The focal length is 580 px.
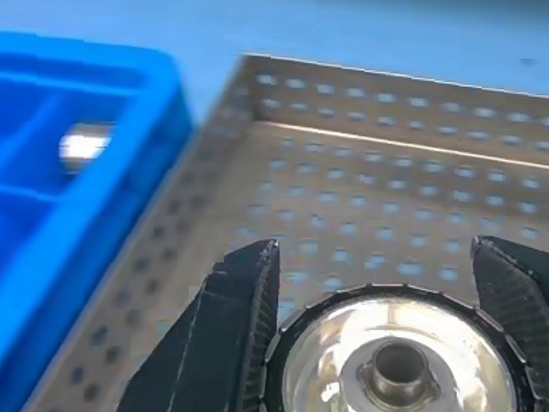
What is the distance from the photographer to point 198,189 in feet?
0.901

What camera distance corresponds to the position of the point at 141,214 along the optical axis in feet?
0.827

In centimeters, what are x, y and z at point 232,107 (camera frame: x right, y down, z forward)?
(-2.1, -5.0, 29.6)

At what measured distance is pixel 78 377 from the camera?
21.2cm

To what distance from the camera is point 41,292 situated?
0.199 meters

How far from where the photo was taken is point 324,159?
298 millimetres

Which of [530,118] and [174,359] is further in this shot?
[530,118]

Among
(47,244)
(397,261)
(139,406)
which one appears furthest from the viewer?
(397,261)

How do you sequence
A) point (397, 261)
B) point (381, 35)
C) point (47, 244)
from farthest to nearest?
point (381, 35), point (397, 261), point (47, 244)

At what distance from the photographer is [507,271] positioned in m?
0.083

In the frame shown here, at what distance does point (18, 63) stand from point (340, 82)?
15.7cm

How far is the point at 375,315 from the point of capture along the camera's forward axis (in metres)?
0.080

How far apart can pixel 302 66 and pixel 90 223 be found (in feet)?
0.430

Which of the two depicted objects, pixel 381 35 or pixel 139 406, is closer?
pixel 139 406

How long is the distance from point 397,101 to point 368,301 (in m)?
0.215

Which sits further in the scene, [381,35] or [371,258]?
[381,35]

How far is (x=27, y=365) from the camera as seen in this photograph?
0.202 metres

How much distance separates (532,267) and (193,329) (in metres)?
0.047

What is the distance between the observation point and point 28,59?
28.3 centimetres

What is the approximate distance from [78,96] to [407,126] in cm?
16.0

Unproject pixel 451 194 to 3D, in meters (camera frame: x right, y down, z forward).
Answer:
(0.087, -0.006, 0.278)

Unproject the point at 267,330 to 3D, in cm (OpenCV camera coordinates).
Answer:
(-0.1, 1.7, 8.0)

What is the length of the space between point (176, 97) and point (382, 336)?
20.7 centimetres
